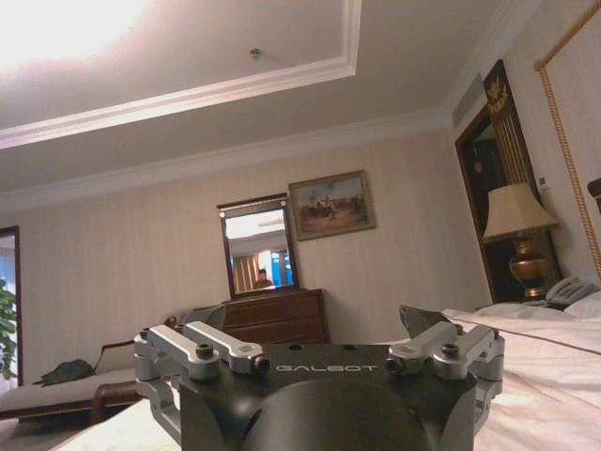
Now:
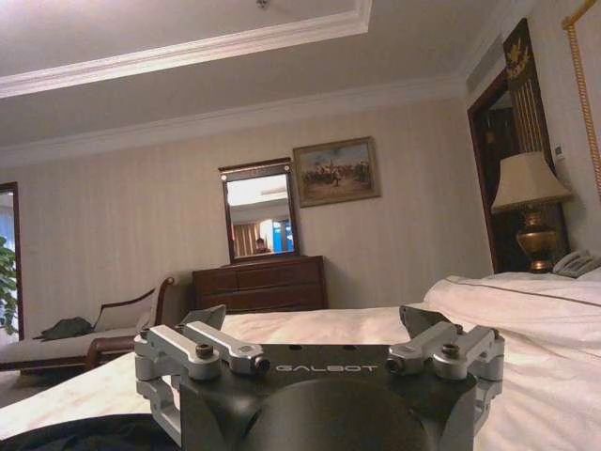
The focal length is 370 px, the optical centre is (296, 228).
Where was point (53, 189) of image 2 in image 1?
[54, 231]
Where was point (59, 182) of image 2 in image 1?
[60, 225]
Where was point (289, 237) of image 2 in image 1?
[288, 267]
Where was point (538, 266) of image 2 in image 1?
[532, 293]
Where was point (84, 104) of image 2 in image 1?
[86, 150]
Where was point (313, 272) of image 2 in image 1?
[313, 305]
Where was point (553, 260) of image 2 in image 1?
[546, 287]
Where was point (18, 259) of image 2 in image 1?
[18, 302]
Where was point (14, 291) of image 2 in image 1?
[13, 334]
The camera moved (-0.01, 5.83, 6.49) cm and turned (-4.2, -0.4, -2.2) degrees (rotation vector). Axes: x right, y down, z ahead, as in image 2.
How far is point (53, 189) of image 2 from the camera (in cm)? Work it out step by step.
Match in image 1: (54, 231)
Lens distortion: small
With the camera's turn undone = (54, 231) rotated by (4.2, 0.4, 2.2) degrees = (58, 195)
Shift in y = 195 − 189 = 6 px, too small to triangulate
Depth ≈ 373.3 cm
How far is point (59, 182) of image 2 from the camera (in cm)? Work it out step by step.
Match in image 1: (60, 225)
Lens distortion: small
With the camera's turn undone = (60, 225) rotated by (4.2, 0.4, 2.2) degrees = (63, 189)
Shift in y = 189 − 182 = 7 px, too small to triangulate
Depth ≈ 373.3 cm
